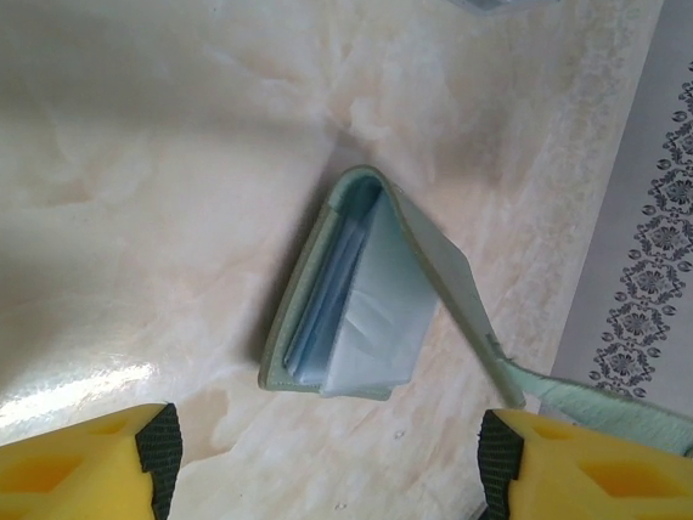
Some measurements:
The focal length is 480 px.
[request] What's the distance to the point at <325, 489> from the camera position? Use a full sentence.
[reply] The range from the camera to the point at <325, 489> is 215 millimeters.
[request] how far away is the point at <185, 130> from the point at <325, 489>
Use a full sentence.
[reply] The 3D distance between the point at <325, 489> and the point at <185, 130> comes to 173 millimeters.
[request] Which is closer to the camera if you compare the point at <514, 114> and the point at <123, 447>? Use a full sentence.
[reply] Weighing the point at <514, 114> against the point at <123, 447> for camera distance, the nearer is the point at <123, 447>.
